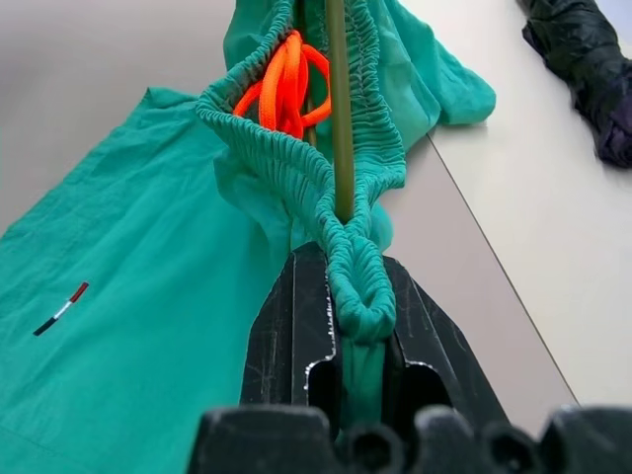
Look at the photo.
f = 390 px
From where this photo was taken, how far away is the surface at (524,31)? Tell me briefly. Approximately 47.5 cm.
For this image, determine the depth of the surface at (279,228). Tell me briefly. 13.5 cm, roughly.
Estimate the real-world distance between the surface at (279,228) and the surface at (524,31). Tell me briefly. Looks like 49.9 cm.
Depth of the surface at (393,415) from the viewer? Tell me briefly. Approximately 6.2 cm.
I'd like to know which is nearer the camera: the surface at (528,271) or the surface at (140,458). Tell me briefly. The surface at (140,458).
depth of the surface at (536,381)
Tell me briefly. The depth is 25.7 cm.
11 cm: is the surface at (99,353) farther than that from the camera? yes
